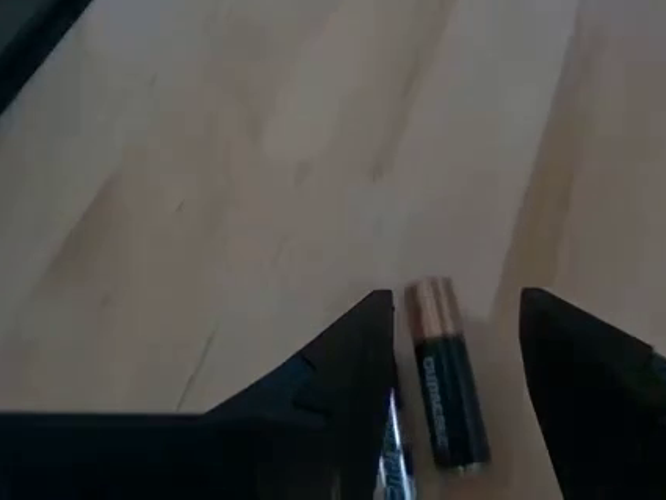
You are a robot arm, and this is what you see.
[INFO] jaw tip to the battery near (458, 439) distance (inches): 1.5
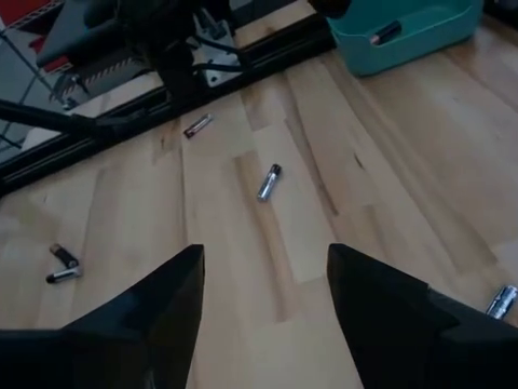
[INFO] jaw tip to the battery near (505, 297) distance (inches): 7.8
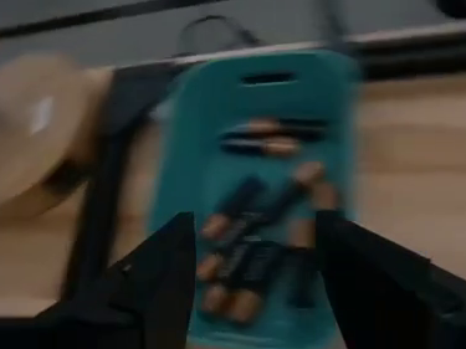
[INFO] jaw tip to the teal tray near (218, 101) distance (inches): 6.2
